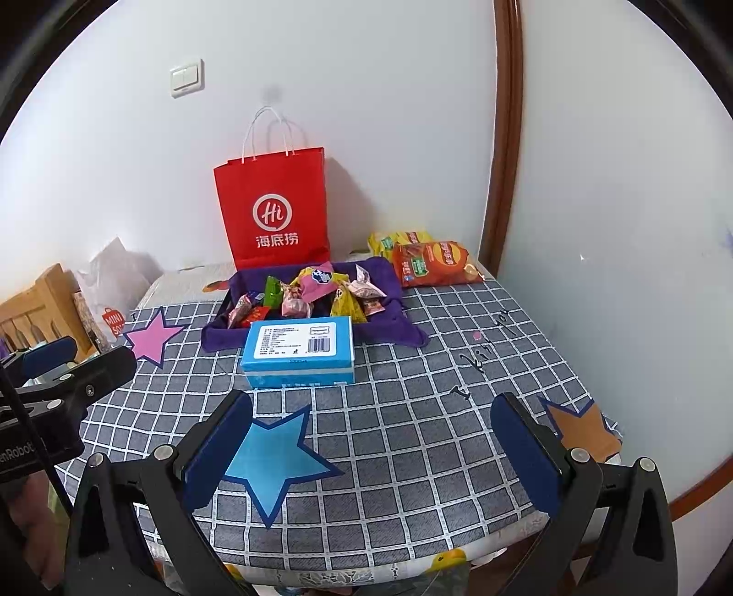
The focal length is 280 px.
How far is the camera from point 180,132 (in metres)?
0.456

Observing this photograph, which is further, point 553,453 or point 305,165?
point 305,165

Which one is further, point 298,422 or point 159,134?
point 159,134

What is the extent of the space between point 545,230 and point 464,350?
0.397 metres

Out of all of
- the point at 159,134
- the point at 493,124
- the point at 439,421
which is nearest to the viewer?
the point at 439,421

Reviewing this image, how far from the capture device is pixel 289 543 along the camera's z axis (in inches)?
8.26

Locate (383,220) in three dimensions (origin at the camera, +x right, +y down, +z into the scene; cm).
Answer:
(3.2, -24.0, 71.7)

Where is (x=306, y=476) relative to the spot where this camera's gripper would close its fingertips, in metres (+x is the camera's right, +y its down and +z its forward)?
(-0.075, 0.151, 0.149)

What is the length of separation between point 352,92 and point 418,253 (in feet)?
1.342

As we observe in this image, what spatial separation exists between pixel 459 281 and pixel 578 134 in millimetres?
440

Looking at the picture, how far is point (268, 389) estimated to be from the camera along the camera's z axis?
38.0 cm

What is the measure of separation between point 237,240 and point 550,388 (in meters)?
0.668

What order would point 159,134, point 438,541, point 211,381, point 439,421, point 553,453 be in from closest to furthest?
1. point 553,453
2. point 438,541
3. point 439,421
4. point 211,381
5. point 159,134

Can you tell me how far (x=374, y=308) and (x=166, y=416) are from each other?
1.320 ft

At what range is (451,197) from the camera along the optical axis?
0.705 meters

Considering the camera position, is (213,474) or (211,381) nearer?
(213,474)

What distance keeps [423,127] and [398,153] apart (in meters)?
0.095

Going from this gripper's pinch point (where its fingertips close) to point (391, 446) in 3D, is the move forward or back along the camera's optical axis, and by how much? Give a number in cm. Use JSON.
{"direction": "forward", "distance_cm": 18.4}

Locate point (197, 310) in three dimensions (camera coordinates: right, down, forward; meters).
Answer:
(-0.367, -0.003, 0.513)

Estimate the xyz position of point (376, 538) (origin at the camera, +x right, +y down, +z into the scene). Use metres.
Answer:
(0.005, 0.234, 0.224)

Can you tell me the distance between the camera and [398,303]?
1.609ft

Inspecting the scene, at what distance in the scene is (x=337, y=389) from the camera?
14.98 inches

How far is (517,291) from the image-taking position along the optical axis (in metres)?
0.727

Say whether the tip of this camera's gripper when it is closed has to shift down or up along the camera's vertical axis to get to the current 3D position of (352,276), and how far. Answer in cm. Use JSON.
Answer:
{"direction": "up", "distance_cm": 11.3}

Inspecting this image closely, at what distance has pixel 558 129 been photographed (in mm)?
427

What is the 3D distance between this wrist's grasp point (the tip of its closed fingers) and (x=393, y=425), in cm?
23.7

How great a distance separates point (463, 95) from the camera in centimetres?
52.9
